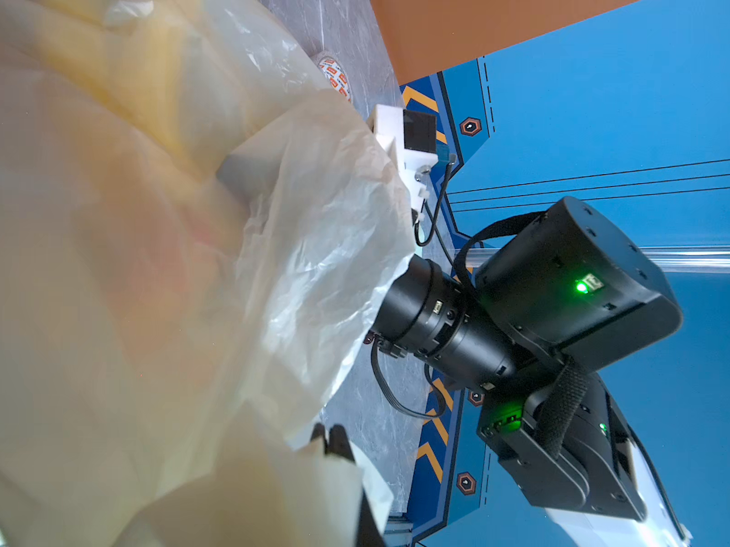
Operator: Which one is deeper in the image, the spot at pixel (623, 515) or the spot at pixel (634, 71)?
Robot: spot at pixel (634, 71)
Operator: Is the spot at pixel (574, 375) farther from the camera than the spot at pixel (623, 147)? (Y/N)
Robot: N
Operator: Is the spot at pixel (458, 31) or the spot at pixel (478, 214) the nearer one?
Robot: spot at pixel (458, 31)
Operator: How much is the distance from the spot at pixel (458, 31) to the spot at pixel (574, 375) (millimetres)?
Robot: 601
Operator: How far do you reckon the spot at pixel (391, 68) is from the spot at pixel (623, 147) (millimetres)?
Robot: 488
